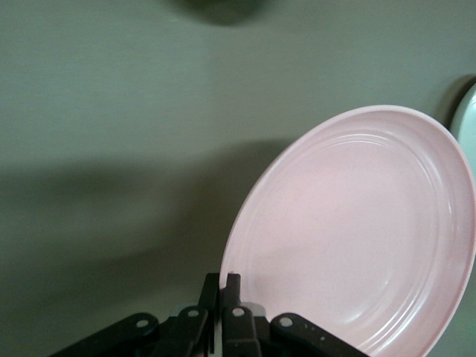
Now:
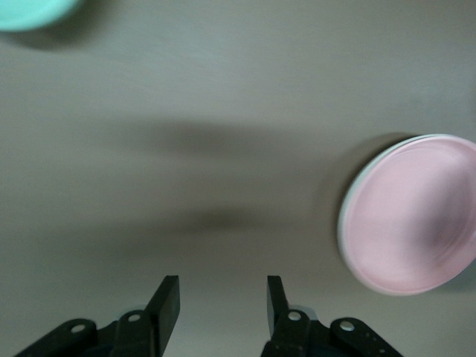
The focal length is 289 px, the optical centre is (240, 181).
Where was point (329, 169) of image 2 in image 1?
[435, 115]
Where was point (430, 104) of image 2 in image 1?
out of view
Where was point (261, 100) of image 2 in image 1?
[392, 59]
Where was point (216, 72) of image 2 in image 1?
[363, 36]
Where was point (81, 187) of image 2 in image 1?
[267, 167]
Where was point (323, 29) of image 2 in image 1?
out of view
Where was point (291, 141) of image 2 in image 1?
[412, 93]
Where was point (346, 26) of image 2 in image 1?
out of view
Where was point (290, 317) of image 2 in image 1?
on the gripper
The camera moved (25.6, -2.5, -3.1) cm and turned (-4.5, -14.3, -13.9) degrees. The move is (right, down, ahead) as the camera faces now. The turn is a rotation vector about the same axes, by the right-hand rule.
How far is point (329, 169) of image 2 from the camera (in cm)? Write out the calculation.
In image 1: (435, 115)
Lens distortion: small
Without the rotation = (435, 115) rotated by (4.5, 14.3, 13.9) degrees = (587, 144)
Parallax in x = 587 - 329 = 258 px
Pixels from centre = 587 - 240 = 347 px
Depth = (focal length * move right - pixels from centre * move ahead) / parallax = (289 * 25.6 - 347 * (-3.1)) / 258 = (7398.4 - (-1075.7)) / 258 = 8474.1 / 258 = 32.8 cm
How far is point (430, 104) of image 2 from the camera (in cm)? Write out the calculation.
In image 1: out of view, so can't triangulate
Depth by eye ~ 31.8 cm
